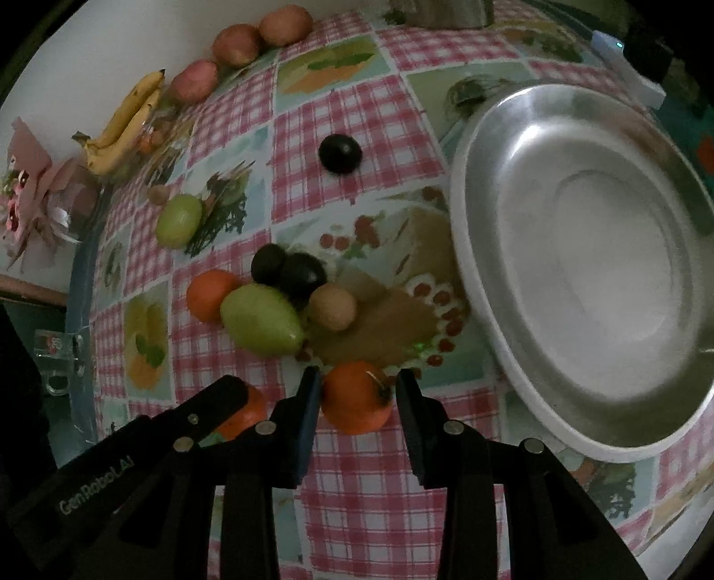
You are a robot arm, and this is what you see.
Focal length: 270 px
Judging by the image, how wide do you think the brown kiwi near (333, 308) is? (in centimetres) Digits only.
2.6
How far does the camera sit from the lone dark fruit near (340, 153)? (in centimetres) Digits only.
15.1
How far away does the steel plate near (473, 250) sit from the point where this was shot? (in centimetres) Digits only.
10.9
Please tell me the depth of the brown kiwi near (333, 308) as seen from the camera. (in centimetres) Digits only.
13.8
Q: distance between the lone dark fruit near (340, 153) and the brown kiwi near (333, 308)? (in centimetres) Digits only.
9.7
